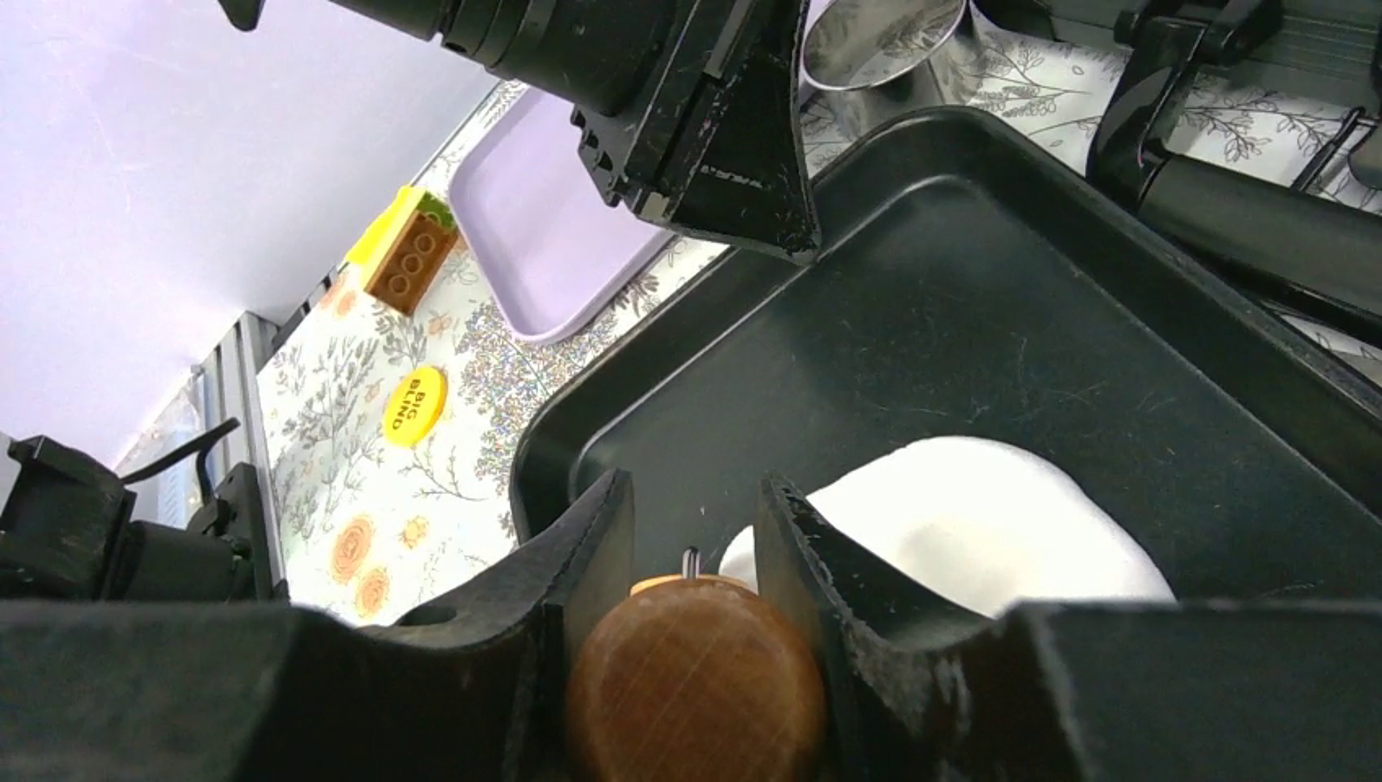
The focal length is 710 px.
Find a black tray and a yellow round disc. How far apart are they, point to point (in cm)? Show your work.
Black tray: at (999, 316), depth: about 24.0 cm
Yellow round disc: at (419, 395), depth: about 41.4 cm
Offset in the image plane: about 26.8 cm
Depth offset = 41.4 - 24.0 = 17.4 cm
Distance = sqrt(offset in the image plane^2 + depth offset^2) = sqrt(26.8^2 + 17.4^2) = 32.0 cm
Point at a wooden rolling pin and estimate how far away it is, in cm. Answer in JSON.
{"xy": [693, 688], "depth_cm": 7.3}
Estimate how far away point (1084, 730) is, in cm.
3.0
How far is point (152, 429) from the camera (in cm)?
65.9
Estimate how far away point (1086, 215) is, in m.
0.218
